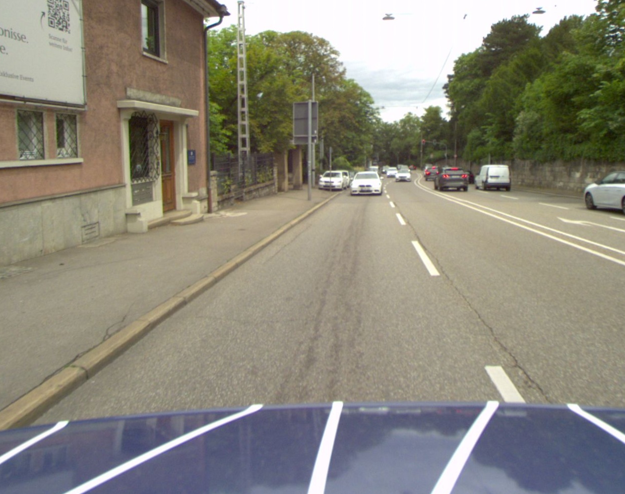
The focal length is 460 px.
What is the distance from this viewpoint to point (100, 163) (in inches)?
360

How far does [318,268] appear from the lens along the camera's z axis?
26.4 ft

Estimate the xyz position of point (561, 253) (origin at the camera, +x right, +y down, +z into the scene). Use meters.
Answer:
(4.56, 0.11, 8.23)

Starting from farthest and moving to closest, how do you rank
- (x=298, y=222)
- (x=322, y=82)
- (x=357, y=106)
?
(x=357, y=106) → (x=322, y=82) → (x=298, y=222)

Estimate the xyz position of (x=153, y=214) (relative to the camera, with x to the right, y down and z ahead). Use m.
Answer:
(-3.82, -0.85, 11.48)

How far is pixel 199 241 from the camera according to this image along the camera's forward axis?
1008cm

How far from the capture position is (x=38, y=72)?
7199 millimetres

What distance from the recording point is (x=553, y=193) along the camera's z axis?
2539cm

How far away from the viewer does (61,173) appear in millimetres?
8097

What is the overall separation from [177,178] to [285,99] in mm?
13716

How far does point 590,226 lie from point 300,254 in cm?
792

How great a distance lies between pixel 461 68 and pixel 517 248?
73.1 meters

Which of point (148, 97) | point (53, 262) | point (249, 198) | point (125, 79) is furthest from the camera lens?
point (249, 198)

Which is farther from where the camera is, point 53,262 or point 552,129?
point 552,129

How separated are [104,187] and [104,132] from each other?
1103 mm

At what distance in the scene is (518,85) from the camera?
117 ft

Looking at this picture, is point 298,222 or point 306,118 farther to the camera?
point 306,118

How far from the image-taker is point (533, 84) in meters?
29.9

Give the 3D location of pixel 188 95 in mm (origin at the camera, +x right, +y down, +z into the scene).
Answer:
(-3559, -4418, 13028)

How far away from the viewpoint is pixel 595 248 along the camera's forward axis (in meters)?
8.67

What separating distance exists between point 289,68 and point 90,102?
3072cm

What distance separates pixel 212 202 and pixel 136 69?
5800 millimetres
